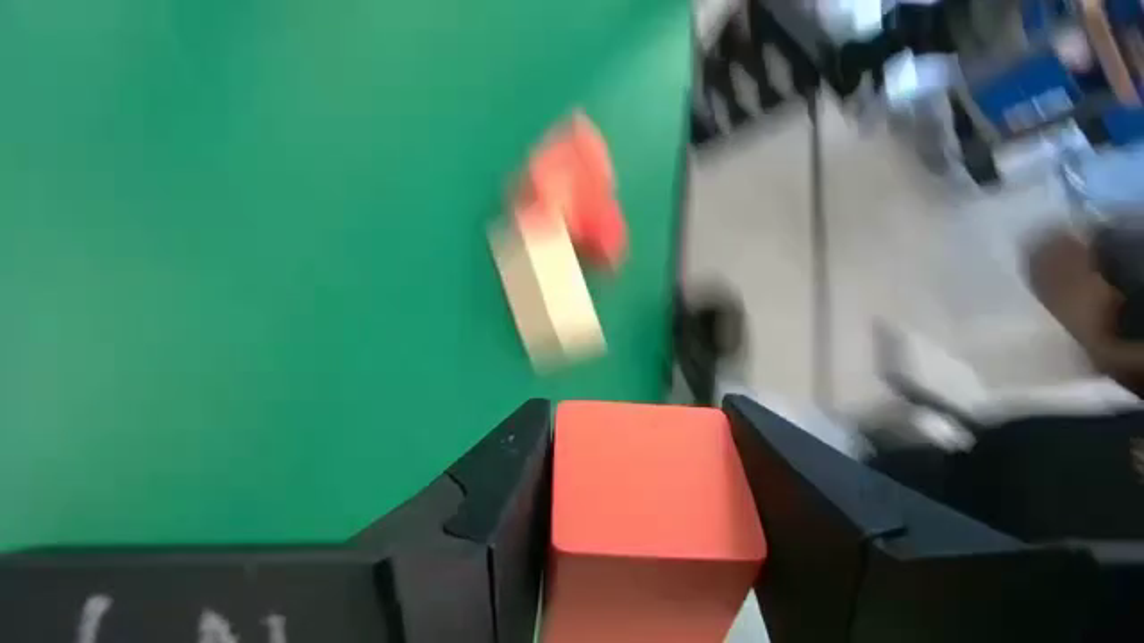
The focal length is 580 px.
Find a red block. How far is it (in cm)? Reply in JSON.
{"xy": [642, 504], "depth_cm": 8.1}
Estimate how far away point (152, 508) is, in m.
0.18
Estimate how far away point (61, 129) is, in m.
0.20
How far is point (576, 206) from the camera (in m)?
0.32
